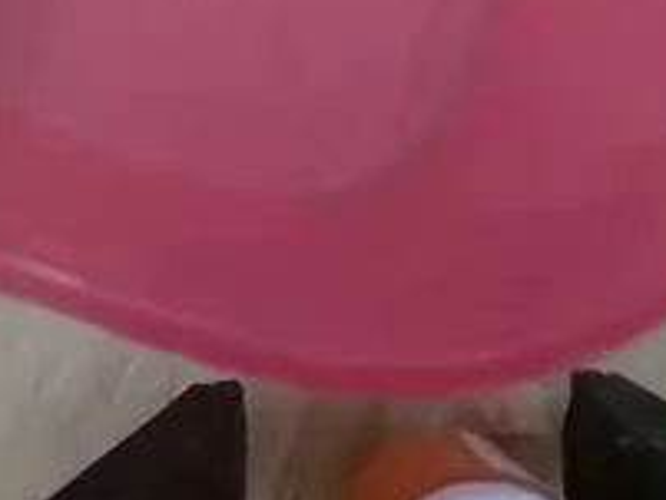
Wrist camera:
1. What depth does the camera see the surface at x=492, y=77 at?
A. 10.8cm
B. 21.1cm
A.
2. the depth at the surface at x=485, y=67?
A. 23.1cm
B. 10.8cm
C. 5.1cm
B.
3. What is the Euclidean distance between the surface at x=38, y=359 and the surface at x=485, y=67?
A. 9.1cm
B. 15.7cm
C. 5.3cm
C.
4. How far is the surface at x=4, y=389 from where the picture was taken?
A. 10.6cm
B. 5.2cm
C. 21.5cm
A.
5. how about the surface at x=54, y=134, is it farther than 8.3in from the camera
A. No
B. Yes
A.
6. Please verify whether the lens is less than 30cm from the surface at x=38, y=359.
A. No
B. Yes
B.
